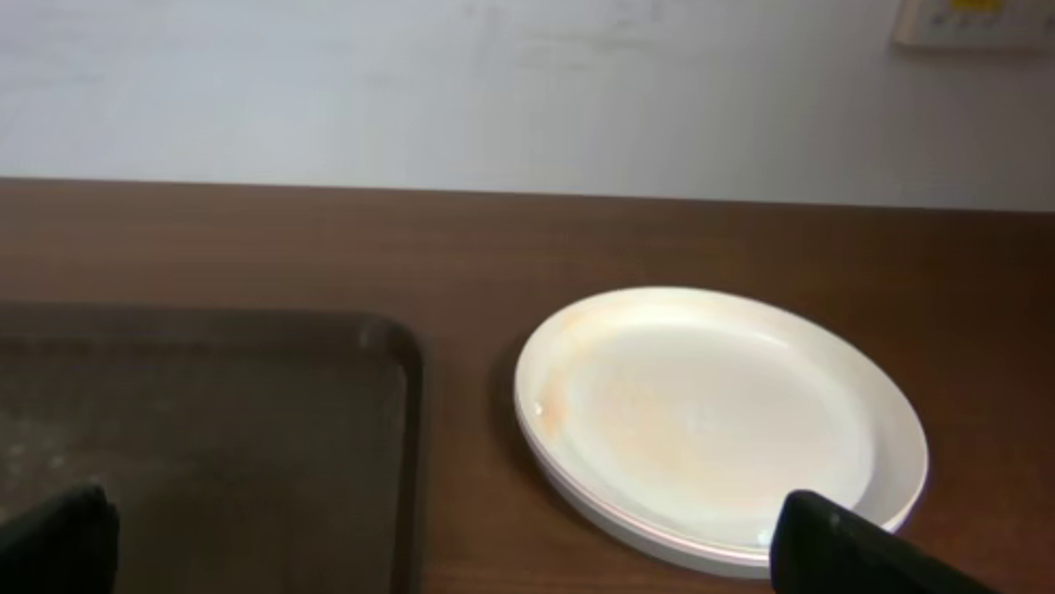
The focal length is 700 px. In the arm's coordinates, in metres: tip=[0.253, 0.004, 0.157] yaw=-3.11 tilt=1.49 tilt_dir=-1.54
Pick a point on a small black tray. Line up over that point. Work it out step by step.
Small black tray: at (235, 417)
Spot straight below the gripper: below the image
Gap right in the image ~ -0.104 m
Gap up in the image ~ 0.208 m
Image right, in the arm's axes = (cos(yaw), sin(yaw)) = (cos(-3.11), sin(-3.11)) = (-1.000, -0.032)
Image up, in the arm's axes = (-sin(yaw), cos(yaw)) = (0.032, -1.000)
Move = gap right * image right + gap up * image up = -0.104 * (-1.000, -0.032) + 0.208 * (0.032, -1.000) = (0.111, -0.205) m
New position = tip + move = (0.253, 0.004) + (0.111, -0.205) = (0.364, -0.201) m
Distance to move = sqrt(0.111**2 + (-0.205)**2) = 0.233 m
Lined up to begin with (within 0.02 m)? 0.233 >= 0.02, so no
